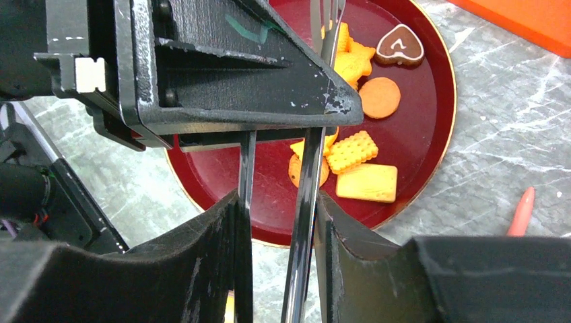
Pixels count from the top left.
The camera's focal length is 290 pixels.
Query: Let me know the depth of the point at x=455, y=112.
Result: The camera is 265 millimetres from the point at x=455, y=112.
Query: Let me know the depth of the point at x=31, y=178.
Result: The camera is 327 millimetres from the point at x=31, y=178.
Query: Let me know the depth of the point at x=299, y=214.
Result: The camera is 128 millimetres from the point at x=299, y=214.
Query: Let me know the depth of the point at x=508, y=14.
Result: The camera is 291 millimetres from the point at x=508, y=14.
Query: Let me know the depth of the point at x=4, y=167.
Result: The camera is 308 millimetres from the point at x=4, y=167.
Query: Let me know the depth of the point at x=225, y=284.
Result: The camera is 99 millimetres from the point at x=225, y=284.
